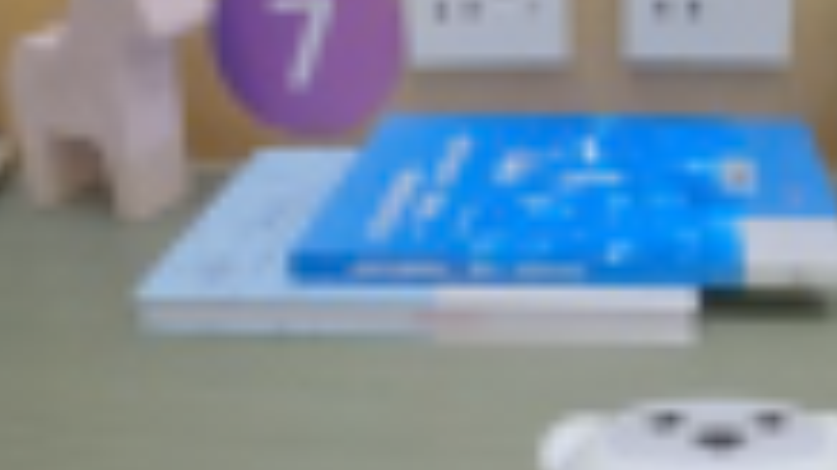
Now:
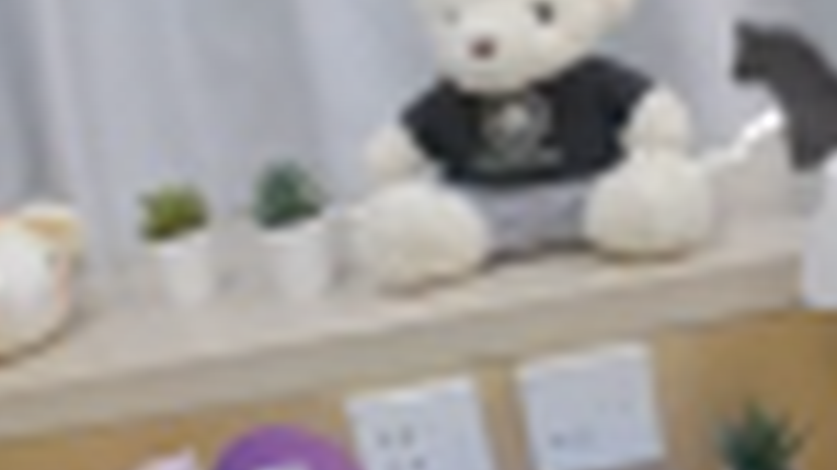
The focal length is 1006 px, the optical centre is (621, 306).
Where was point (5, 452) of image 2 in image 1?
out of view
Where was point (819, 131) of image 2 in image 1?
out of view
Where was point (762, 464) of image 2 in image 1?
out of view
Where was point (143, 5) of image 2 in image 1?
out of view
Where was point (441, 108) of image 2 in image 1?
out of view
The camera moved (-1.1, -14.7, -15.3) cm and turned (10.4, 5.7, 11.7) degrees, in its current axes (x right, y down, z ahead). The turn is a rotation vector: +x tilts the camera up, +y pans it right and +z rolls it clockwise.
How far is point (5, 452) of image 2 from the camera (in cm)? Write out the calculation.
In image 1: out of view, so can't triangulate
Estimated depth: about 64.5 cm
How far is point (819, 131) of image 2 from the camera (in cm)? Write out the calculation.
In image 1: out of view, so can't triangulate
Estimated depth: about 70.9 cm
